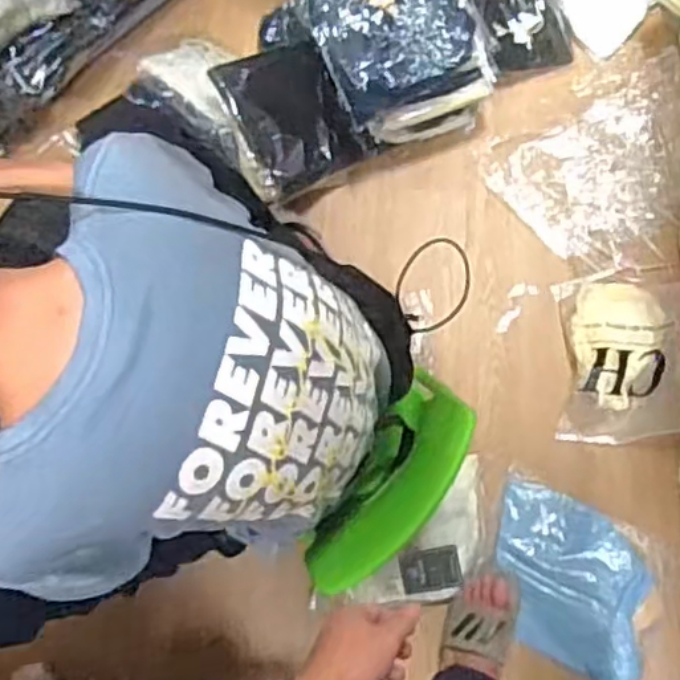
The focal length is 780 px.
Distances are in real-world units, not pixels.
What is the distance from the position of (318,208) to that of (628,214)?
62.4cm

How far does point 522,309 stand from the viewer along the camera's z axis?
1493 millimetres

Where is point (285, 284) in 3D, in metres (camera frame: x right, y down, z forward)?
(-0.052, -0.057, 0.787)

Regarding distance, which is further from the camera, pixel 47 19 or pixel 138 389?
pixel 47 19

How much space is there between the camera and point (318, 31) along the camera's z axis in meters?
1.391

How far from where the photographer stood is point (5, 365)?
702 mm

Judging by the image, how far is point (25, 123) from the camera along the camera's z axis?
172.9 cm

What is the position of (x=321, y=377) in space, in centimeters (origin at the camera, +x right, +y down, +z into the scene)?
(-1.6, 3.5, 81.3)

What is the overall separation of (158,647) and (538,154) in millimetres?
1139

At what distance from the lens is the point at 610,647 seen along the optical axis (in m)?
1.348

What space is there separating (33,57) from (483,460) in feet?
3.956

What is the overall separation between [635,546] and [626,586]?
0.068m

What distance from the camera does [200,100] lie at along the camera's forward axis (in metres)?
1.602

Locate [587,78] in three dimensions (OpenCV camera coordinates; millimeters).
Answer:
(523, -550, 1546)

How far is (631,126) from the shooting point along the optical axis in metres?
1.526

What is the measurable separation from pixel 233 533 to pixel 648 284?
0.886 m

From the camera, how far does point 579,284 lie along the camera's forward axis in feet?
4.877

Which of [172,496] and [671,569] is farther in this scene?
[671,569]

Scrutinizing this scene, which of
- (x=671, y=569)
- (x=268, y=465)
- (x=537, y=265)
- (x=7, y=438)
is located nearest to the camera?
(x=7, y=438)

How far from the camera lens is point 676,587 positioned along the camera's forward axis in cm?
135.9

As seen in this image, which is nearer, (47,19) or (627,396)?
(627,396)

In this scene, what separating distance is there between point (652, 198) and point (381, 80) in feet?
1.945

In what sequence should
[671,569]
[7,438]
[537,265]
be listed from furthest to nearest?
[537,265], [671,569], [7,438]
